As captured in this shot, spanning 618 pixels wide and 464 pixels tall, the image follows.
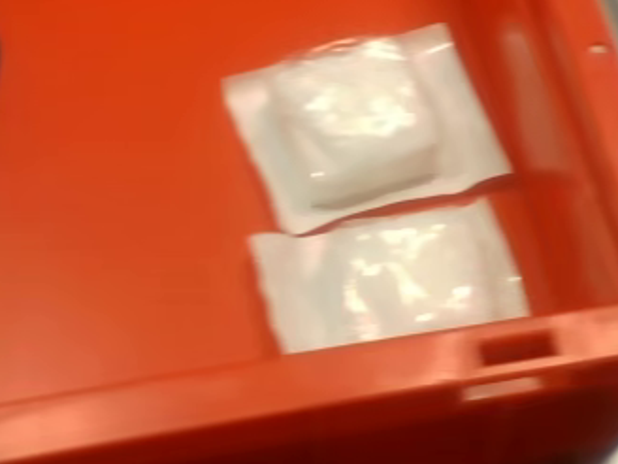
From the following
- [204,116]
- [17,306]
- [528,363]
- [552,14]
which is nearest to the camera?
[528,363]

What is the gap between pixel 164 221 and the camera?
0.403 m

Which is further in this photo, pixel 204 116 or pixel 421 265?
pixel 204 116

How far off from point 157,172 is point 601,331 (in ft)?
0.597

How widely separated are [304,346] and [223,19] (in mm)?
147

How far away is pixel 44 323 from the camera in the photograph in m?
0.384

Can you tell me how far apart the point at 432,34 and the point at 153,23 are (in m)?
0.107

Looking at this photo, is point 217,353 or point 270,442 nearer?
point 270,442

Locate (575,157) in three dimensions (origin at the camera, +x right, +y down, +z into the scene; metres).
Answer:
(0.081, -0.023, 0.344)

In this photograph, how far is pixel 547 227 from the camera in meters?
0.383

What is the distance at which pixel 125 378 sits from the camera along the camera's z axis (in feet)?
1.229

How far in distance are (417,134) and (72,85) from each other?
0.132 meters

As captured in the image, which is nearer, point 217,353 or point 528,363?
point 528,363

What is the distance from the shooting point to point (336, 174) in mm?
390

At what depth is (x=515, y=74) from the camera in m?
0.389

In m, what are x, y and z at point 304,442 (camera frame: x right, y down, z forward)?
(-0.001, 0.056, 0.305)

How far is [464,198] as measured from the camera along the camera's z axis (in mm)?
403

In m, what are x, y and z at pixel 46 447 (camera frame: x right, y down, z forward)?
(-0.063, 0.052, 0.284)

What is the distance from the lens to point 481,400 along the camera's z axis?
0.300m

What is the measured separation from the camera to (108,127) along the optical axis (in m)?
0.423

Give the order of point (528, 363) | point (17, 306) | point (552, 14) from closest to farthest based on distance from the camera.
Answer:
point (528, 363) → point (552, 14) → point (17, 306)

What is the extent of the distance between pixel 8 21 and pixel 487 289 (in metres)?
0.215

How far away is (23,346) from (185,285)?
54 mm
